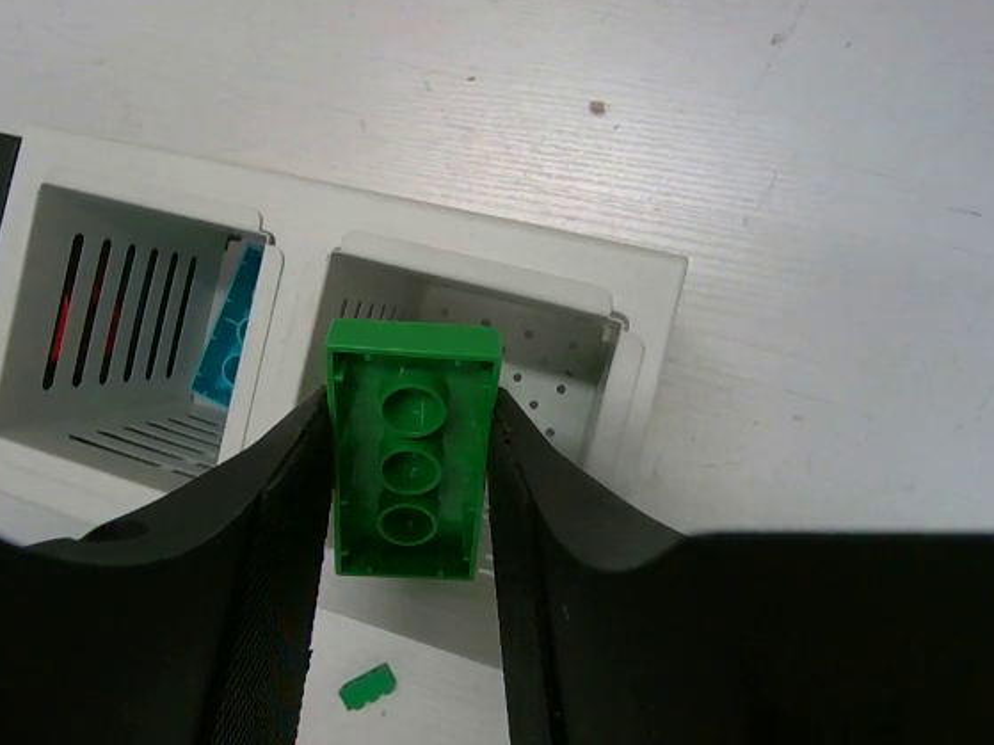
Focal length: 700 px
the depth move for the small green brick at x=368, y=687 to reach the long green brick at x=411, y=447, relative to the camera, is closer
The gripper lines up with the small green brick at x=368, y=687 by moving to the left.
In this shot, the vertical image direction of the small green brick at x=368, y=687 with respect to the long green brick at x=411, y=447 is down.
